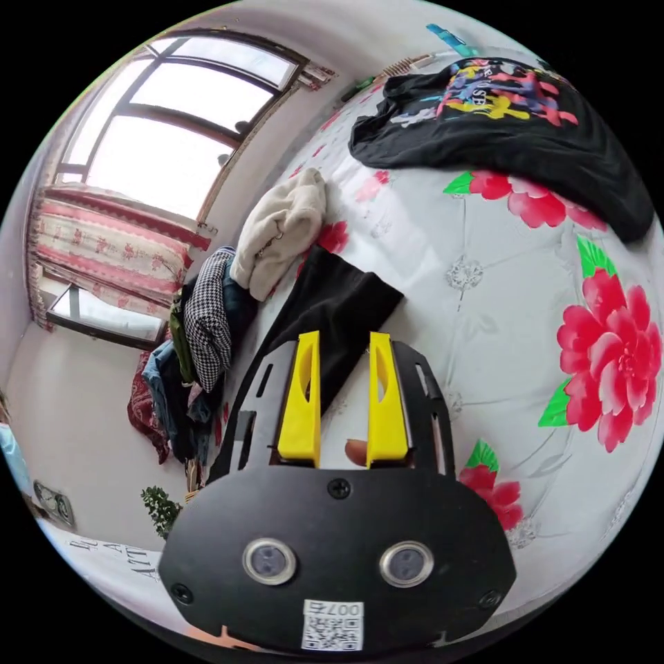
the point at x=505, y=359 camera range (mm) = 121
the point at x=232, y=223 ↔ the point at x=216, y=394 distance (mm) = 1406
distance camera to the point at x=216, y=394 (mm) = 710
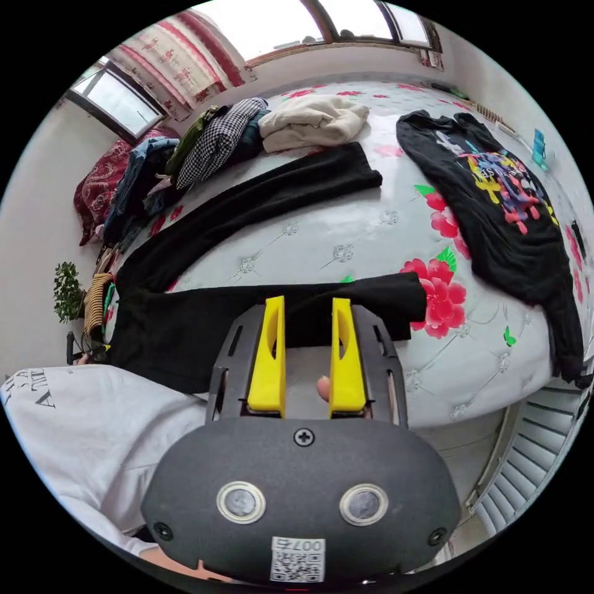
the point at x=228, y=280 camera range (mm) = 380
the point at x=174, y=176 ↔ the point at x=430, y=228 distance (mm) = 861
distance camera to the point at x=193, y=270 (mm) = 432
